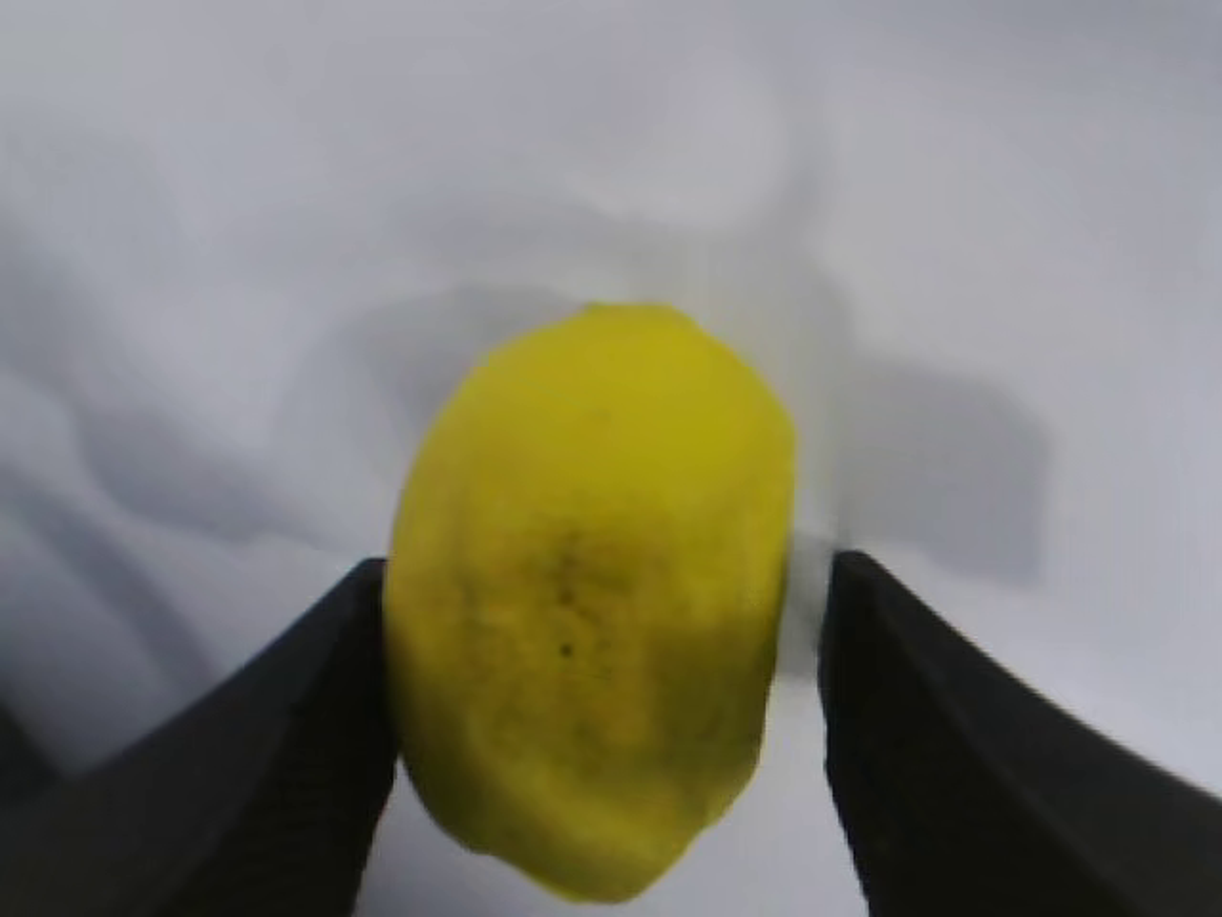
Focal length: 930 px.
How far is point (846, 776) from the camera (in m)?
0.112
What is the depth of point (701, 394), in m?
0.093
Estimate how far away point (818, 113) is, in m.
0.106
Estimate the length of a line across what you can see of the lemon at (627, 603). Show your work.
Physical span: about 4.2 cm
Edges: (386, 569), (777, 625)
Span in pixels = sqrt((777 - 386)^2 + (625 - 569)^2) = 395 px
